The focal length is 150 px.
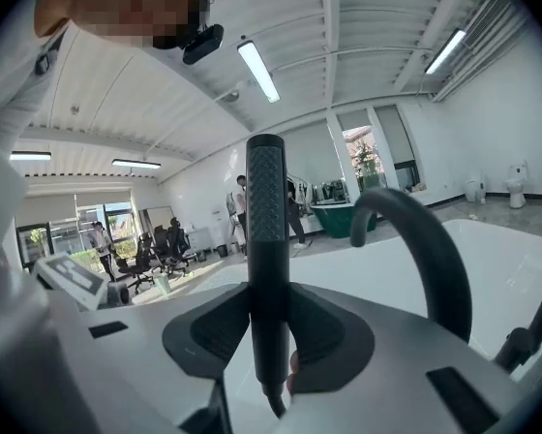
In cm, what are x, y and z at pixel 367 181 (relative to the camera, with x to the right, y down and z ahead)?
(215.7, -78.4, 286.9)

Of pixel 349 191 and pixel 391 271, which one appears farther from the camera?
pixel 349 191

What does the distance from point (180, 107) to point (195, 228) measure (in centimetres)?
320.2

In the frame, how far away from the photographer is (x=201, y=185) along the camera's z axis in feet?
12.57

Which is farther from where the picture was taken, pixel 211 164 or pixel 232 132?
pixel 211 164

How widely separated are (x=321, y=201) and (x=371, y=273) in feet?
9.07

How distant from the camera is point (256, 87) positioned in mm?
1937

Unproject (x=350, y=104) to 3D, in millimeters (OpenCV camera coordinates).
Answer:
(1802, -2527, 2531)

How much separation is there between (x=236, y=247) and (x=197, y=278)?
4.093ft

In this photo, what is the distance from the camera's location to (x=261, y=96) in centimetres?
218.8

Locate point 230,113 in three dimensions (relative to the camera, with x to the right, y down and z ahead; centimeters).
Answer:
(-72.7, -186.8, 225.3)

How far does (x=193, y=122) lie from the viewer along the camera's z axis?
2333 millimetres

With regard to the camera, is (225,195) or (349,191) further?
(225,195)

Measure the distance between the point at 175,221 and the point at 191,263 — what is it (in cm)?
129.6

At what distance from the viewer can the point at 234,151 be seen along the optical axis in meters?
3.44

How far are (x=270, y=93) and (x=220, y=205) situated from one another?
2.85 m

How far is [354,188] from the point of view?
2857mm

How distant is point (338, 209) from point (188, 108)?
3.13 m

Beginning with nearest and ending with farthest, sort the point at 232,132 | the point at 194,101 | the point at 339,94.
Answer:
the point at 194,101 → the point at 339,94 → the point at 232,132

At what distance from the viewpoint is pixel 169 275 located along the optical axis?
249.0 centimetres

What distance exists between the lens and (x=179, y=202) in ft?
13.57

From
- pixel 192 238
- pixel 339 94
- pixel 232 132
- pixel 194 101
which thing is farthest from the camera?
pixel 192 238

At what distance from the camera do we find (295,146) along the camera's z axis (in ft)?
10.44
